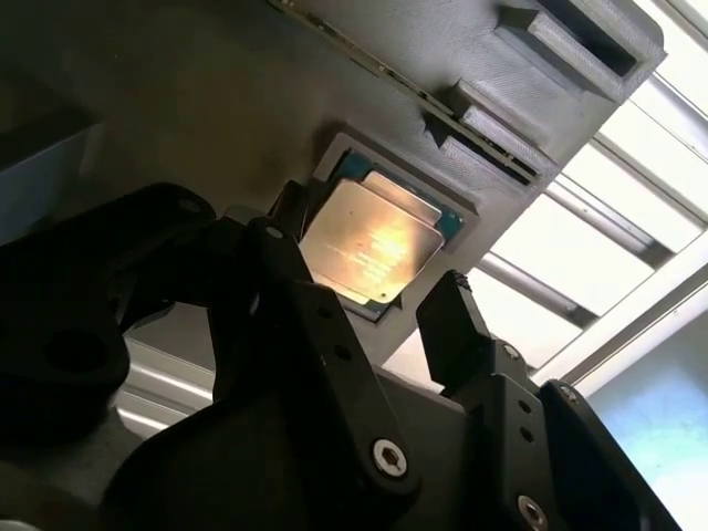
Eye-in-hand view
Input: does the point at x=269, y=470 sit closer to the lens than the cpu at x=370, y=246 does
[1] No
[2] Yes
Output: 2
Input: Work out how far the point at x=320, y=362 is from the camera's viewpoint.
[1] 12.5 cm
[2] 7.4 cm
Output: 2
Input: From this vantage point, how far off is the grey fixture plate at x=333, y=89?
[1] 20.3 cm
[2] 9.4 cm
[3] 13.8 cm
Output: 3
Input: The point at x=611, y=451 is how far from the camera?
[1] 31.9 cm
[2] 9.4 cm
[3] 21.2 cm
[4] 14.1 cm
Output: 2
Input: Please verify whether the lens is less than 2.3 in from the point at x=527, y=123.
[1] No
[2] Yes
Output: 1
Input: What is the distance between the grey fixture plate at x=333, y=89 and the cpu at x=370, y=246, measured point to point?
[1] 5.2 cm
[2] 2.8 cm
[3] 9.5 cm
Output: 1
